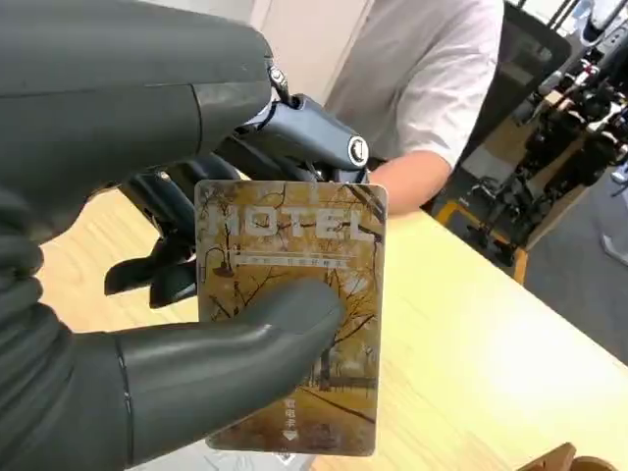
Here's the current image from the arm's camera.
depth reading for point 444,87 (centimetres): 55.0
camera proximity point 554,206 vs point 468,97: point 468,97
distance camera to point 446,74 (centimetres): 55.1
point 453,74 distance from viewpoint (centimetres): 54.8
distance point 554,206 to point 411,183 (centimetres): 183.4
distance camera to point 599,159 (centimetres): 177.4
